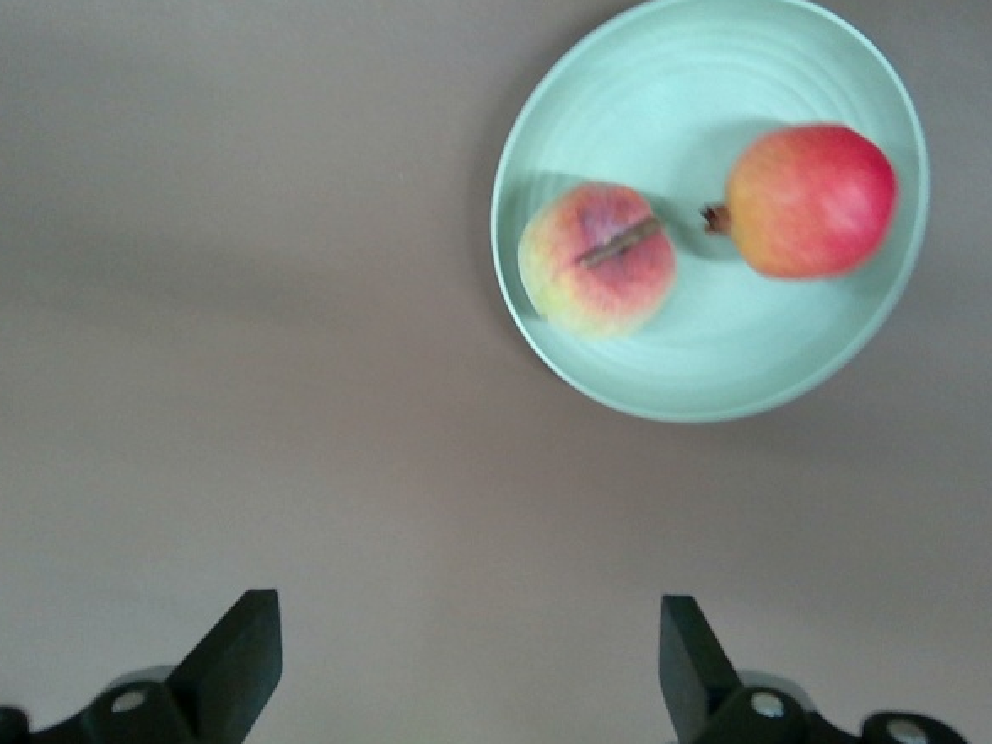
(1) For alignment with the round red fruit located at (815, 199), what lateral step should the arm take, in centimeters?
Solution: right 14.4
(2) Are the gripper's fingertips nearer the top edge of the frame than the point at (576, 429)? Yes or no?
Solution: no
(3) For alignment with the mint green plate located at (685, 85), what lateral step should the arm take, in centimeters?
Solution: right 9.9
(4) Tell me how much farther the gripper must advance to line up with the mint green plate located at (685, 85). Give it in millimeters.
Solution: 193
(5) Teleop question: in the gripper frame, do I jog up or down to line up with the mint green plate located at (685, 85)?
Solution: up
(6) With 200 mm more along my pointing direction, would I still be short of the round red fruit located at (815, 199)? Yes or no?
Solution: no
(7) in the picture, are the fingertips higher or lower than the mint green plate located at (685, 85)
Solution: lower
